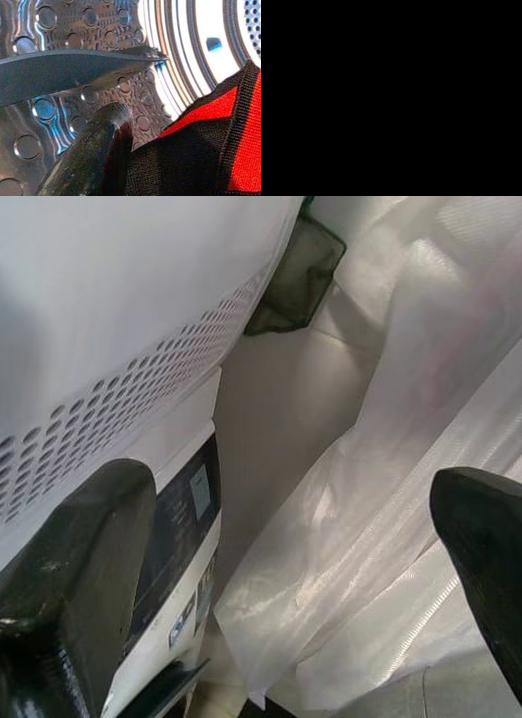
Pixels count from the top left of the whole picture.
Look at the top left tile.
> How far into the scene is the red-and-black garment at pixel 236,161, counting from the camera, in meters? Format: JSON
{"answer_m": 0.106}
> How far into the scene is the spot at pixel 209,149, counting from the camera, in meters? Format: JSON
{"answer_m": 0.115}
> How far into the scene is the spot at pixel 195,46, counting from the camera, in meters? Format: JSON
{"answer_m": 0.447}
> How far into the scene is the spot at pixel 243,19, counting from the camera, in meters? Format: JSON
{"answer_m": 0.432}
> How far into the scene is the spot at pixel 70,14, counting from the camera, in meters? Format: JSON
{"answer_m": 0.318}
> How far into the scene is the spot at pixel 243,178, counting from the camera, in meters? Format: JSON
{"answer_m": 0.101}
